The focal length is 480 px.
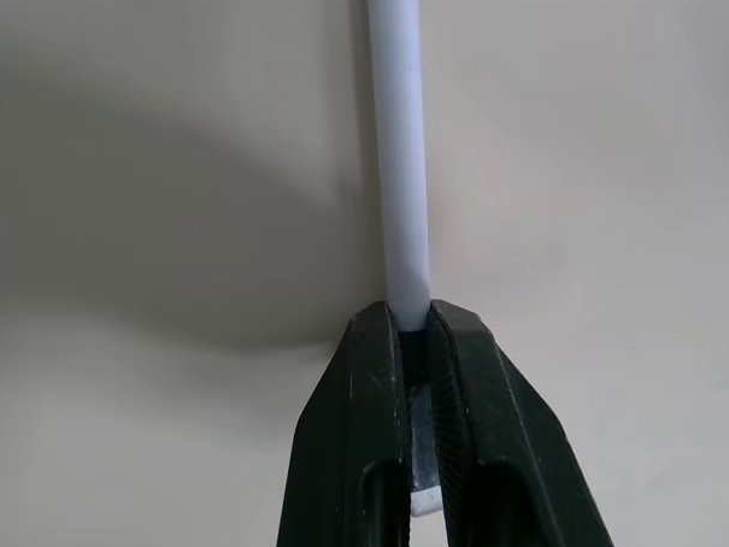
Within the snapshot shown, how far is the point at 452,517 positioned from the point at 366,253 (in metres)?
0.051

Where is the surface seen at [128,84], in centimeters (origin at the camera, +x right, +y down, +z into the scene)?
(-4.1, -3.3, 8.3)

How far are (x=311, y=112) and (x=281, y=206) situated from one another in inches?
0.75

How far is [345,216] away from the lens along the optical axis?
0.097 metres

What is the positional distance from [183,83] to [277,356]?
0.055 meters

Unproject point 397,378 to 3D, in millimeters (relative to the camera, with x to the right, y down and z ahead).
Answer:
(5, 15, 69)

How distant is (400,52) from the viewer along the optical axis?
0.087 metres

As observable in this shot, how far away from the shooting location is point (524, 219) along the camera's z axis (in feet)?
0.370

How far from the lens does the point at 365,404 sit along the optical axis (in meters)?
0.065

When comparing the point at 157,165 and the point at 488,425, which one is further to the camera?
the point at 157,165

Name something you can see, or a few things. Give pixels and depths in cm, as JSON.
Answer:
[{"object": "white marker", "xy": [400, 164], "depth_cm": 9.1}]

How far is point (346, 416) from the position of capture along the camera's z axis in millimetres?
64

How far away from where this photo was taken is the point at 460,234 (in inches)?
4.16

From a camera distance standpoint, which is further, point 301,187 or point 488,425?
point 301,187

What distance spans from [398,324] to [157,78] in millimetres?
63

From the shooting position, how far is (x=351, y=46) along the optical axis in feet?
0.302

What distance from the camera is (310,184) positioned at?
9.4 centimetres
